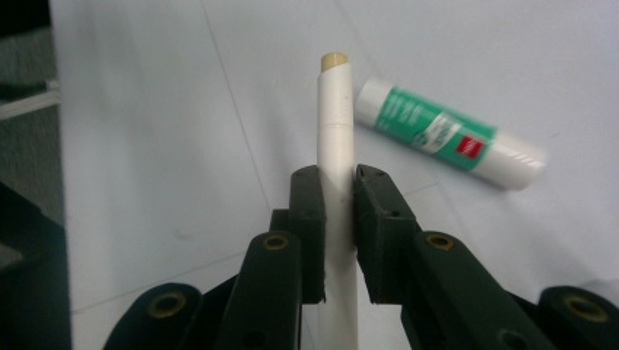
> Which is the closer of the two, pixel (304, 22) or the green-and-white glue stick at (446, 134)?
The green-and-white glue stick at (446, 134)
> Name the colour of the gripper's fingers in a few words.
Black
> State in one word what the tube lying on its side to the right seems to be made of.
Plastic
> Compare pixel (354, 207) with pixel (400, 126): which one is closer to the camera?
Pixel (354, 207)
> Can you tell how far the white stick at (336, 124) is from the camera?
About 10.5 cm
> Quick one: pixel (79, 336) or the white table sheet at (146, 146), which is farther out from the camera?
The white table sheet at (146, 146)
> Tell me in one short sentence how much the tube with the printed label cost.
The photo doesn't show what the tube cost, so I can't tell.
